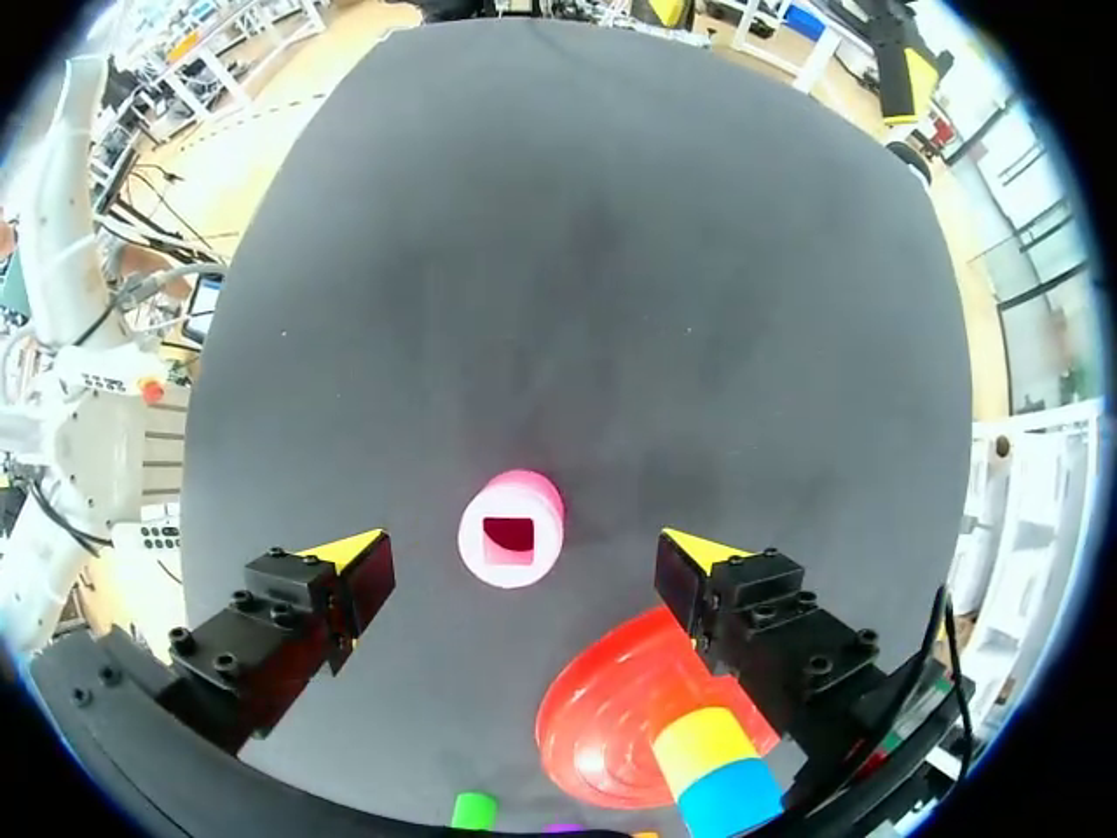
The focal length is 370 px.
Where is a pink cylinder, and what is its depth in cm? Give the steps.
Pixel: (510, 533)
Edges: (459, 528), (562, 528)
Span in pixels = 562 - 459 = 103 px
Real span ≈ 3.3 cm
Depth = focal length * real span / span in pixels = 370 * 3.3 / 103 = 11.9 cm
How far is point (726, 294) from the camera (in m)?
0.170
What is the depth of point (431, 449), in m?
0.169
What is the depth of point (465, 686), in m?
0.153
